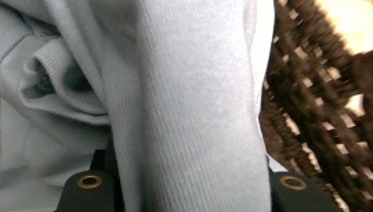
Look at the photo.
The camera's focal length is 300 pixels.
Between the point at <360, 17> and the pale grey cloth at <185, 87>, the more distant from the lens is the point at <360, 17>.
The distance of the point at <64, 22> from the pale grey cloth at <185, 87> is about 2 inches.
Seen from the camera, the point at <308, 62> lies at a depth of 6 inches.
